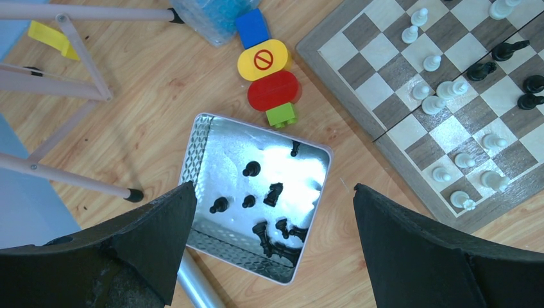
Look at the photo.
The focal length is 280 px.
distance from camera to the point at <124, 188>	0.39 metres
the tray located at <193, 161> camera range	0.37 metres
estimated depth of the point at <416, 206>	0.33 metres
front-most of the point at <80, 242>, the point at <108, 62>	The point at <80, 242>
distant one of the point at <426, 208>, the point at <144, 72>	The point at <144, 72>
